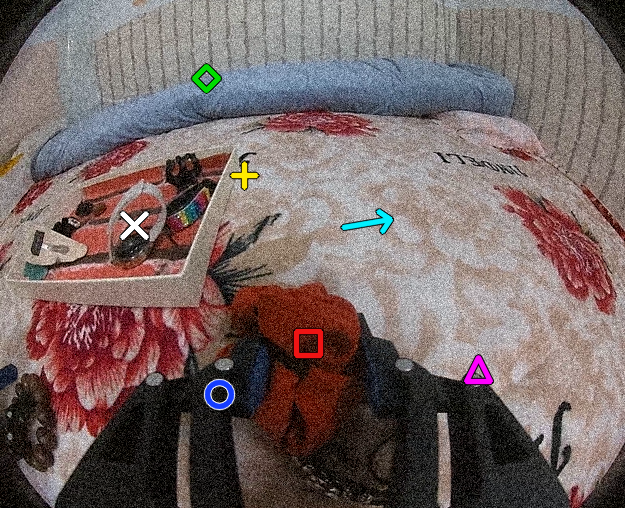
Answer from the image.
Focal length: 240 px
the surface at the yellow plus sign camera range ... 29.5 centimeters.
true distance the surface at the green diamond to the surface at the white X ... 64.4 centimeters.
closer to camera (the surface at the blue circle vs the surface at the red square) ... The surface at the blue circle.
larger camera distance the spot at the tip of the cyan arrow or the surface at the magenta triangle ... The spot at the tip of the cyan arrow.
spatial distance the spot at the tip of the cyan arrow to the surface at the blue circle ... 19.8 centimeters.
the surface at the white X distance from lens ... 21.8 centimeters.
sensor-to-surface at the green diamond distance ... 55.5 centimeters.
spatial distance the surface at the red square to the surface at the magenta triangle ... 11.1 centimeters.
